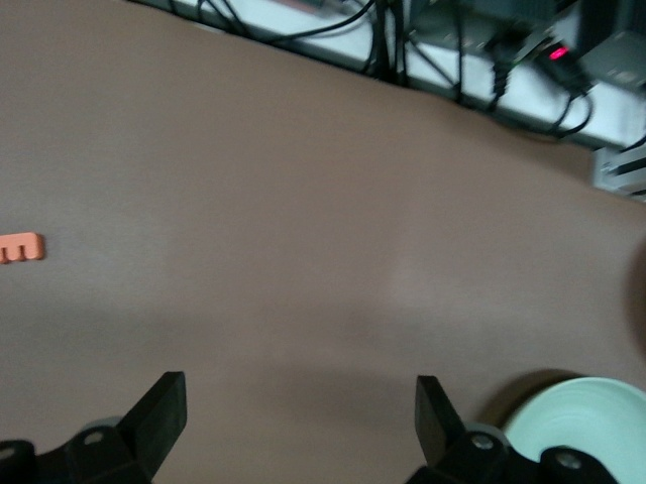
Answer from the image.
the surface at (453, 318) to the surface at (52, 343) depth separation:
0.064 m
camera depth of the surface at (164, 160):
0.328 m
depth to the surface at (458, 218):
0.373 m
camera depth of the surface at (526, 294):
0.376 m
